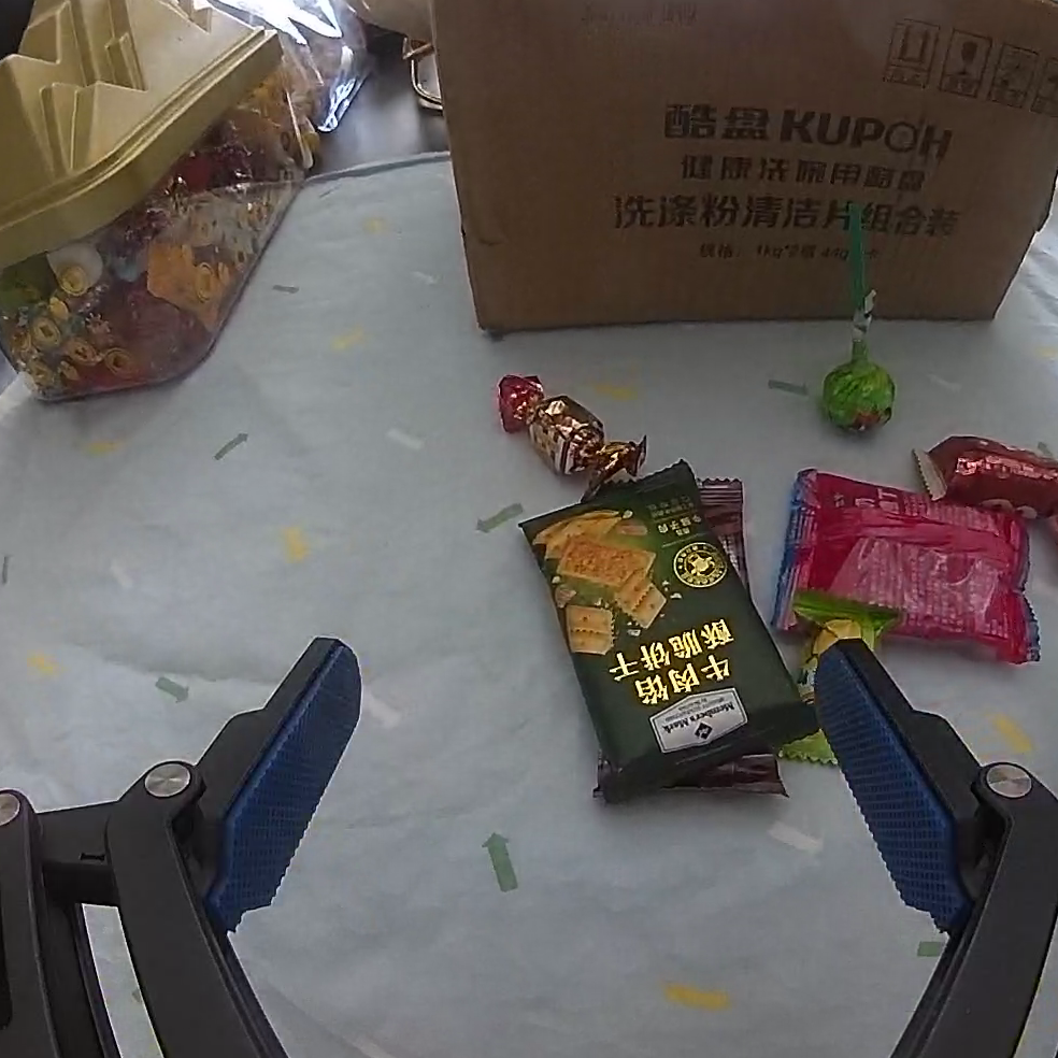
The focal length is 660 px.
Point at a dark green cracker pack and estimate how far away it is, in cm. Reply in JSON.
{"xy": [666, 620], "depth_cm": 15.7}
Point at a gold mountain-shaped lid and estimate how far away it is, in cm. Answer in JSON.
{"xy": [123, 190], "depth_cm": 18.1}
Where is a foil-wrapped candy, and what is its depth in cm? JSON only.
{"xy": [563, 427], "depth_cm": 19.9}
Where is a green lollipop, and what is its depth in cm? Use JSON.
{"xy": [859, 395], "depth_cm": 20.6}
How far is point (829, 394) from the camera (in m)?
0.21
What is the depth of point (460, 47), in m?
0.16
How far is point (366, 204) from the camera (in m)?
0.33
